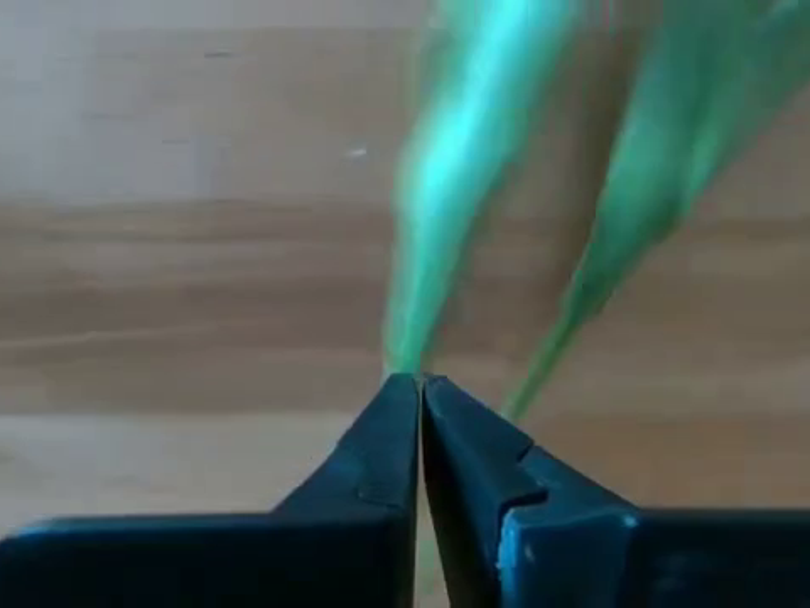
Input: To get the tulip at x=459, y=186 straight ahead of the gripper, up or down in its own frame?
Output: Up.
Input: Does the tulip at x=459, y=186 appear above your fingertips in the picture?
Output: Yes.
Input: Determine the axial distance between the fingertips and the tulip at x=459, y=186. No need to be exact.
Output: 29 millimetres.
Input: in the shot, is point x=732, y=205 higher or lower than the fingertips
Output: Higher.
